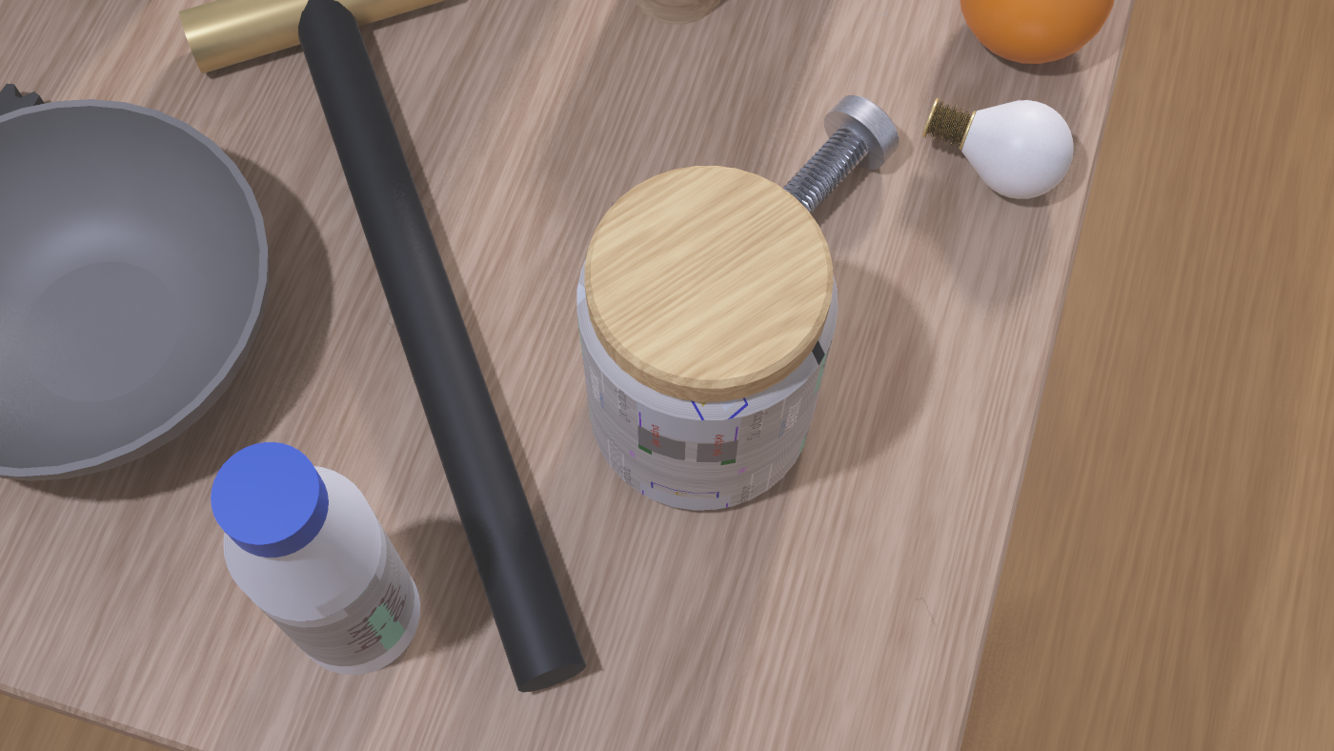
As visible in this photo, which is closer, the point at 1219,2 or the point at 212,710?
the point at 212,710

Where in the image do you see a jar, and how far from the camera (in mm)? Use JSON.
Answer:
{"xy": [705, 334], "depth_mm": 456}

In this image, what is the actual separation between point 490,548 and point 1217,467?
1.160 metres

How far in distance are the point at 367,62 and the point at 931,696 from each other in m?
0.335

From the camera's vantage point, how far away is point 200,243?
58.8 centimetres

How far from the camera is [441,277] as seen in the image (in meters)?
0.572

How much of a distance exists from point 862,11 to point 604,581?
274mm

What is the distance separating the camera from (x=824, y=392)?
0.576 metres

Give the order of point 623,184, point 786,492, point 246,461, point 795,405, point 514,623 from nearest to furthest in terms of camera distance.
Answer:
point 246,461 < point 795,405 < point 514,623 < point 786,492 < point 623,184

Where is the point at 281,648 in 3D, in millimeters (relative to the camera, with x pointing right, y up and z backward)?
(-138, -98, -537)

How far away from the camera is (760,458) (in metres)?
0.513

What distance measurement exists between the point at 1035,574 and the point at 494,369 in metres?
1.002

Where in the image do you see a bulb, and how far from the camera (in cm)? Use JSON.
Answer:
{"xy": [1009, 144], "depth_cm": 57.9}

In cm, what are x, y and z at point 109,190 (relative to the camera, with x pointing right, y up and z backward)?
(-22.1, 7.3, -59.2)

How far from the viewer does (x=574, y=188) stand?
611 millimetres

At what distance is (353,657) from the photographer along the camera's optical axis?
1.669ft

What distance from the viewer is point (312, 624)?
463mm

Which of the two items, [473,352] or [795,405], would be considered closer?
[795,405]

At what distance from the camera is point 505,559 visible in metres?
0.524
